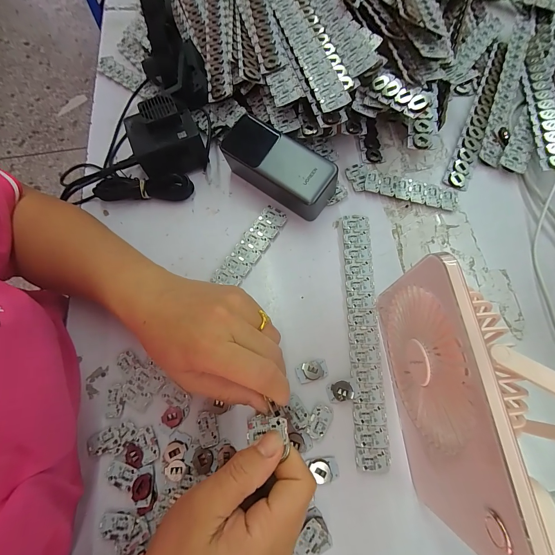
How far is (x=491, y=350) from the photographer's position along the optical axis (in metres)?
0.156

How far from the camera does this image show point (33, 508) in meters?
0.178

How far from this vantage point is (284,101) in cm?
30.6

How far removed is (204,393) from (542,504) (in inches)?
7.72

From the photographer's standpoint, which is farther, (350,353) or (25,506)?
(350,353)

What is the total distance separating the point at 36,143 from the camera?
1.413 meters

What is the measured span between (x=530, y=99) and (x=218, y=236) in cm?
42.9

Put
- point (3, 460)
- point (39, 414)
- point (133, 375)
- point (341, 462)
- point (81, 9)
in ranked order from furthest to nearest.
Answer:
1. point (81, 9)
2. point (133, 375)
3. point (341, 462)
4. point (39, 414)
5. point (3, 460)

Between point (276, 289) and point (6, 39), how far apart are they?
2517mm

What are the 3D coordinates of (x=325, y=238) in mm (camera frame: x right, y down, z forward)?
(55, -45, 326)

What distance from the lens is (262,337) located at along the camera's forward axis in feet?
0.672

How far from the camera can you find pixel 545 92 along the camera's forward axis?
0.355 meters

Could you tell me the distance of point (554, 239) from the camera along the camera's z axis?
311 millimetres

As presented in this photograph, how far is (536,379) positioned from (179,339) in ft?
0.672

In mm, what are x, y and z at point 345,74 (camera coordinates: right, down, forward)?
(72, -214, 300)

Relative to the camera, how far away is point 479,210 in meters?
0.331

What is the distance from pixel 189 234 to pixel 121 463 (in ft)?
0.775

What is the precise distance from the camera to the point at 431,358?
8.32 inches

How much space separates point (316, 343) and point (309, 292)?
0.055m

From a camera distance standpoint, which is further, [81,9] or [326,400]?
[81,9]

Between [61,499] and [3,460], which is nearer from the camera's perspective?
[3,460]

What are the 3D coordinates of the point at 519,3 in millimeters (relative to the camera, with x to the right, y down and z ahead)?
(358, -406, 421)

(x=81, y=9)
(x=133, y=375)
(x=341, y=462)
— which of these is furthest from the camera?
(x=81, y=9)
